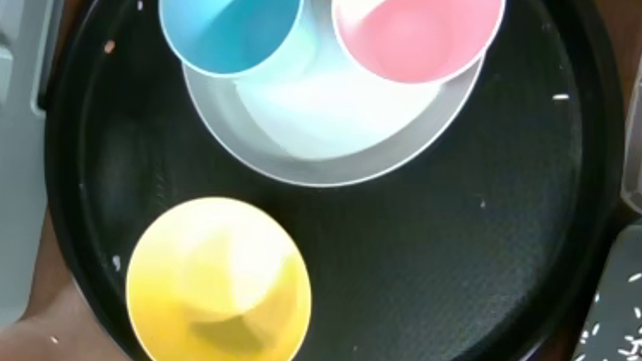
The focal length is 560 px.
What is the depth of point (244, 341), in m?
0.379
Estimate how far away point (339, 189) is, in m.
0.363
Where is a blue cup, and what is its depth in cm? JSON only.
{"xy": [237, 23], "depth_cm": 34.5}
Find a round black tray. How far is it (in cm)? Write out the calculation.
Location: (450, 246)
Opposite edges: (48, 187), (617, 187)
Apparent span = 617 - 48 = 569 px
Physical span ≈ 36.3 cm
Distance from the camera = focal length * physical span / apparent span = 560 * 36.3 / 569 = 35.7 cm
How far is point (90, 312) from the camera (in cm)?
42.7
